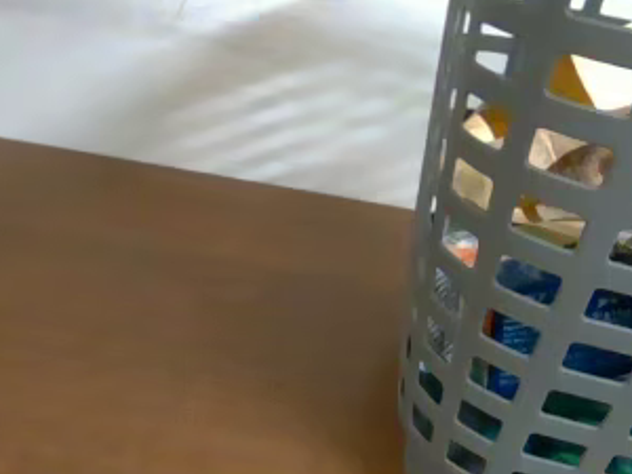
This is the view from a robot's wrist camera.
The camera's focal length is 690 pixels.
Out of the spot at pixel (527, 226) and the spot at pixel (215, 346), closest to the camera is the spot at pixel (527, 226).
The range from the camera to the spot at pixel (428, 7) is 56 cm.
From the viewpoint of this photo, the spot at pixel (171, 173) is 62 cm away.
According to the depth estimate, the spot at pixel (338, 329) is 44 cm from the camera.
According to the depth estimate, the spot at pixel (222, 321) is 42 cm from the camera.
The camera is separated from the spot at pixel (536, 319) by 24 cm.
